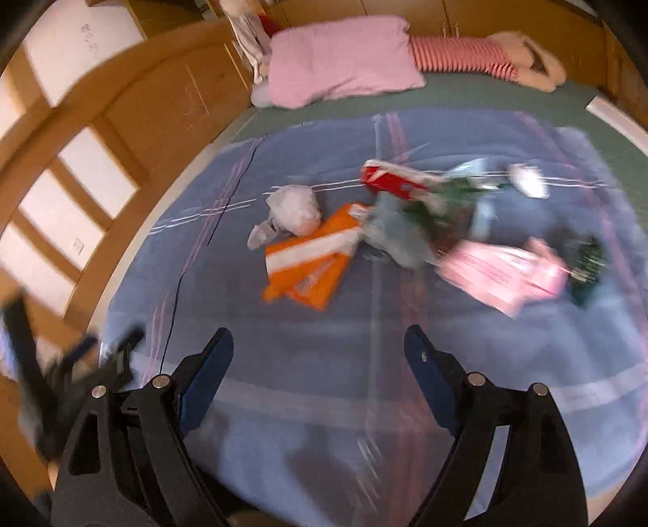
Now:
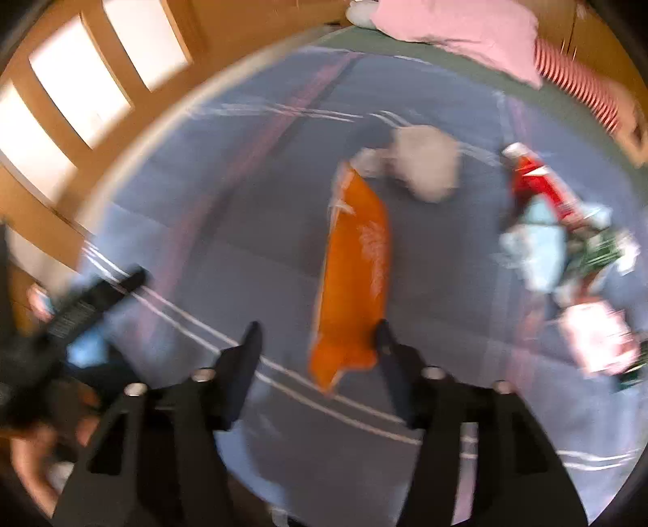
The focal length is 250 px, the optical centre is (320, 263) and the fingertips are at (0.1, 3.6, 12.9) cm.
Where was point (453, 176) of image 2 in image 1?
[310, 210]
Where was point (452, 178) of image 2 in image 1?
[310, 212]
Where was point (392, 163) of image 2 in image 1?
[272, 223]
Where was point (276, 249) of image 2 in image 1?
[215, 312]
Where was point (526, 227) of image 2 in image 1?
[375, 221]
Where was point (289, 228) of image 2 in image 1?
[220, 295]
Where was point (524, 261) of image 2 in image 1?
[390, 248]
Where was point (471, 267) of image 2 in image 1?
[347, 271]
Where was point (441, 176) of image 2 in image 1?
[298, 216]
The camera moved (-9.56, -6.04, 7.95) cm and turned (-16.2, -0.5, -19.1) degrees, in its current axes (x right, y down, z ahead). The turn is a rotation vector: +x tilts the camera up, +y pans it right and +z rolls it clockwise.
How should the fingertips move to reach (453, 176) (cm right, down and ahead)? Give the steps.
Same point in image 1: (310, 210)
Lens distortion: too large to triangulate
Depth ~ 18.4 cm
Right of the camera ~ 11.5 cm
Down from the camera ~ -7.5 cm
Offset = (right, down, depth) - fingertips = (11.5, -7.5, 18.4) - (0.1, 3.6, 12.9) = (11.4, -11.1, 5.5) cm
Between the fingers? no
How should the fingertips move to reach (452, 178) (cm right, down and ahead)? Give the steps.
Same point in image 1: (310, 212)
Lens distortion: too large to triangulate
Depth ~ 18.5 cm
Right of the camera ~ 11.3 cm
Down from the camera ~ -7.3 cm
Offset = (right, down, depth) - fingertips = (11.3, -7.3, 18.5) - (0.1, 3.6, 12.9) = (11.2, -10.9, 5.6) cm
Between the fingers? no
